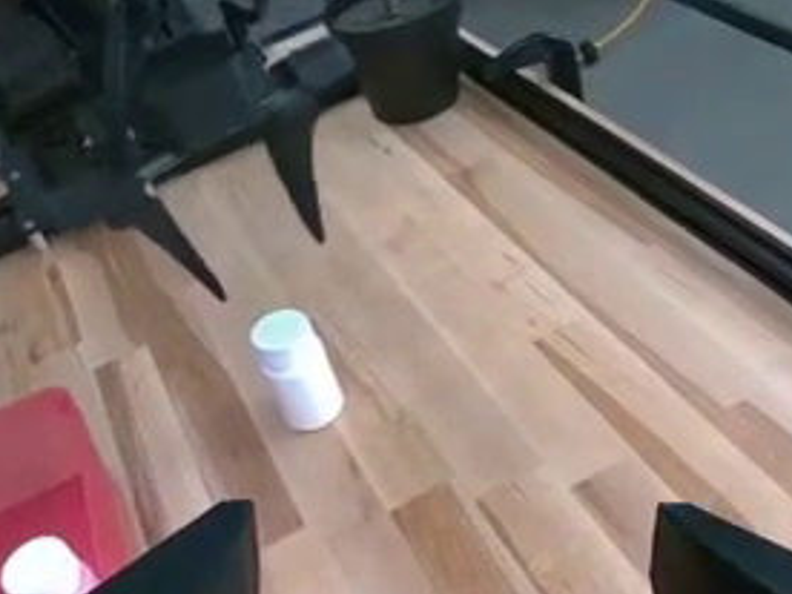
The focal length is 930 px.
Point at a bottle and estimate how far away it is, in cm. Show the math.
Location: (294, 368)
Edges: (274, 310), (320, 427)
Size in pixels = √((320 - 274)² + (427 - 310)²) = 126 px
Actual size ≈ 7.9 cm
Distance = focal length × actual size / size in pixels = 930 × 7.9 / 126 = 58.3 cm
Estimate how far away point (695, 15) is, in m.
2.588
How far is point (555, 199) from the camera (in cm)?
69.4
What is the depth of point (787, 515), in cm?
45.8
